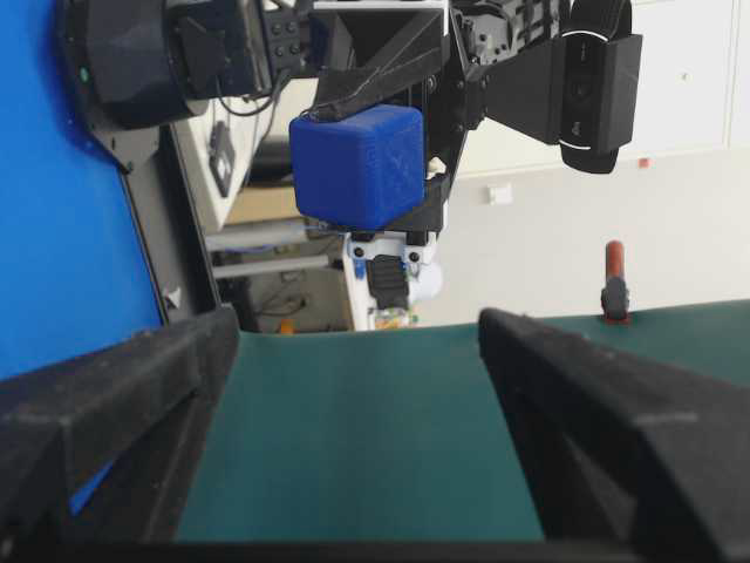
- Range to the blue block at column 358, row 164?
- 11.1 inches
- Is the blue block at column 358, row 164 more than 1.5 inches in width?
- yes
